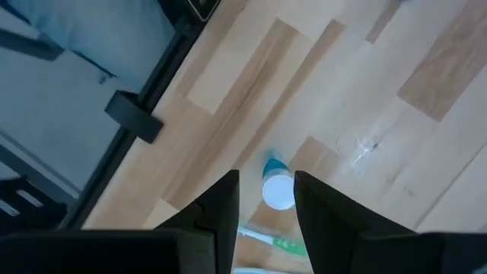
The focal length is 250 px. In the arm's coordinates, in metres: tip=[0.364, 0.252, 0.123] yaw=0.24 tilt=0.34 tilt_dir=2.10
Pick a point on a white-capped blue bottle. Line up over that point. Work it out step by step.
White-capped blue bottle: at (279, 191)
Where the gripper would land: (268, 152)
Offset right in the picture ≈ 0.007 m
Offset up in the picture ≈ -0.015 m
Picture right, in the arm's axes = (cos(yaw), sin(yaw)) = (cos(0.24), sin(0.24)) = (0.971, 0.238)
Picture up, in the arm's axes = (-sin(yaw), cos(yaw)) = (-0.238, 0.971)
Move = offset right × picture right + offset up × picture up = 0.007 × (0.971, 0.238) + (-0.015) × (-0.238, 0.971) = (0.010, -0.013) m
Goal = tip + move = (0.364, 0.252) + (0.010, -0.013) = (0.374, 0.239) m
Distance to move = √(0.010² + (-0.013)²) = 0.016 m
Already lined up (within 0.02 m)? 0.016 < 0.02, so yes
